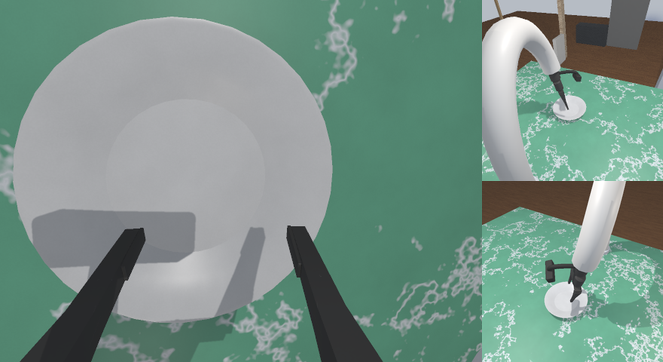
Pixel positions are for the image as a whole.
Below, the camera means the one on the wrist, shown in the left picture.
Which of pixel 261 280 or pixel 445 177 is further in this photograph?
pixel 445 177

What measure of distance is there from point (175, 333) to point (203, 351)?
2.6 centimetres

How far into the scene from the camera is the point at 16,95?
0.474 ft

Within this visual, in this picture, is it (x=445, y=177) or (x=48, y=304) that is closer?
(x=48, y=304)

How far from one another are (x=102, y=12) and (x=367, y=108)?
16.5cm

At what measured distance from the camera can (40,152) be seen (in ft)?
0.447

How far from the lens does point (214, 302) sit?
176mm

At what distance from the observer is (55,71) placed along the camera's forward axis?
0.417ft

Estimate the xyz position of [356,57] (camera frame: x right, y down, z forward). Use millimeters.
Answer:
(73, -78, 181)

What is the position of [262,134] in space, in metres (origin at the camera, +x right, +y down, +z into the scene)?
(0.013, -0.028, 0.172)

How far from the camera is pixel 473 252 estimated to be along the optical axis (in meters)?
0.246

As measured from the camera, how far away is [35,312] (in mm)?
172

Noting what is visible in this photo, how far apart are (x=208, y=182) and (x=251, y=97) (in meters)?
0.055

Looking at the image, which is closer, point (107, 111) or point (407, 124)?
point (107, 111)

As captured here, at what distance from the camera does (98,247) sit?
0.159 meters

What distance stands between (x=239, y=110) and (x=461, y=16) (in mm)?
166

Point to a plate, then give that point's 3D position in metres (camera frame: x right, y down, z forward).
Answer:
(173, 165), at (-0.039, -0.009, 0.167)

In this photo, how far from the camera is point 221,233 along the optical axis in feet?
0.602
